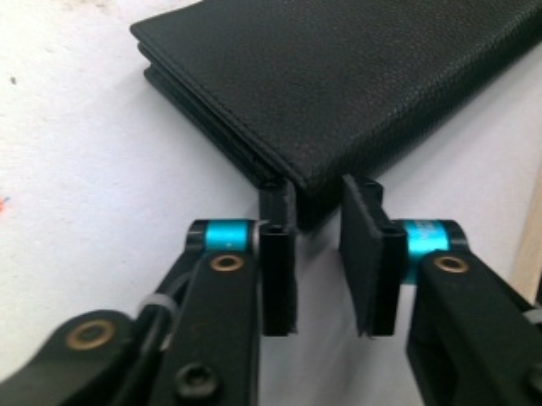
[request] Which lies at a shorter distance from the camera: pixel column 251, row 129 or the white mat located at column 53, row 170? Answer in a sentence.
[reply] Checking pixel column 251, row 129 against the white mat located at column 53, row 170, the one with less depth is pixel column 251, row 129.
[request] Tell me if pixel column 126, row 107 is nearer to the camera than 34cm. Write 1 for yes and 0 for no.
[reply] 1
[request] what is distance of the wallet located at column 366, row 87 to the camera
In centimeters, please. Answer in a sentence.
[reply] The distance between the lens and the wallet located at column 366, row 87 is 11.1cm.
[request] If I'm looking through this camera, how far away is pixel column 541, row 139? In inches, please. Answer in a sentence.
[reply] Relative to the camera, pixel column 541, row 139 sits at a depth of 5.4in.
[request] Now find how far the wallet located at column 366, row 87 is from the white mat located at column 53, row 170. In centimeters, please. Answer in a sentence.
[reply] Measured point to point, the white mat located at column 53, row 170 and the wallet located at column 366, row 87 are 10.4cm apart.
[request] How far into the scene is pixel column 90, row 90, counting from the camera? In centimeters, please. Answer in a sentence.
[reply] Pixel column 90, row 90 sits 14.0cm from the camera.
